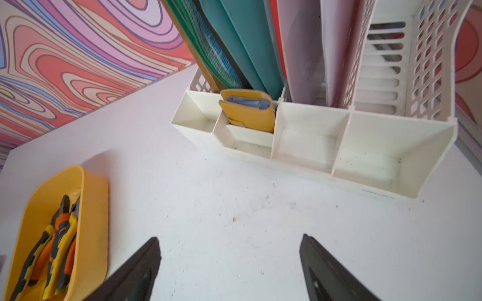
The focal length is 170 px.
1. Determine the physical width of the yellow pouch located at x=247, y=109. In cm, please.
7.4 cm
